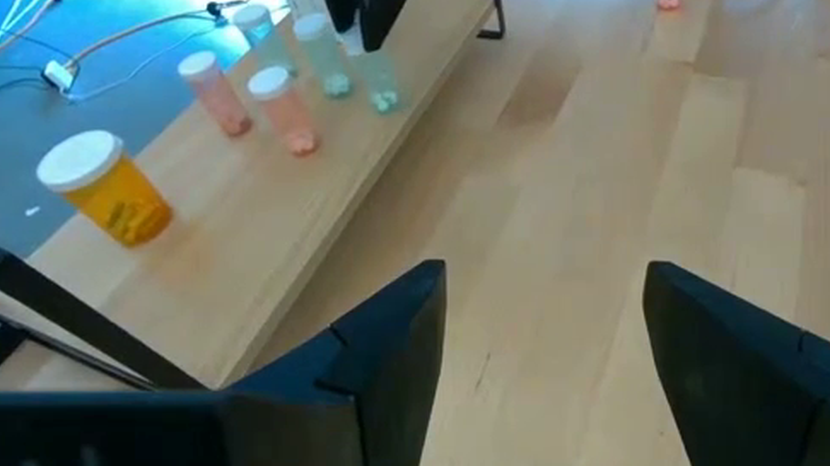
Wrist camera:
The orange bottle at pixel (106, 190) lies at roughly 33.5 cm from the camera.
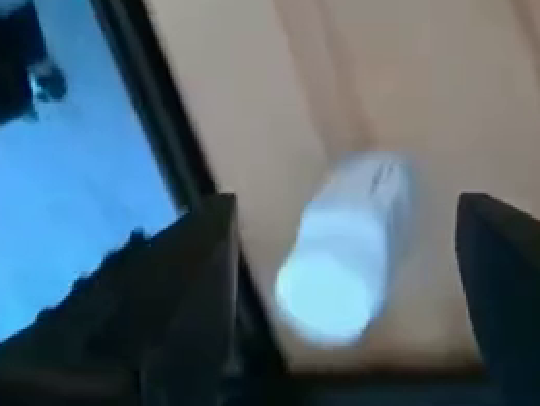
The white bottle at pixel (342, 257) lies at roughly 25.3 cm from the camera.
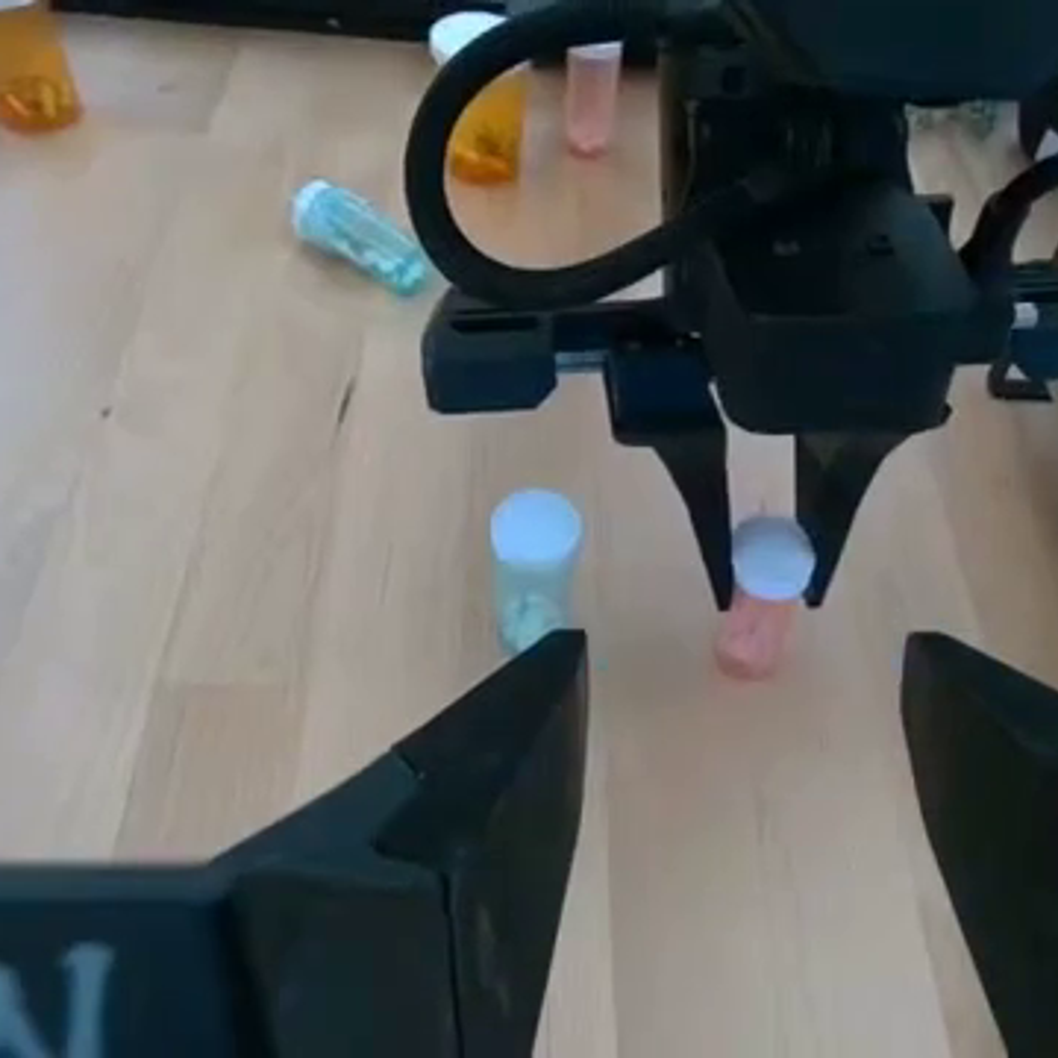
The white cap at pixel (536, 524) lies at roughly 28.0 cm from the camera.
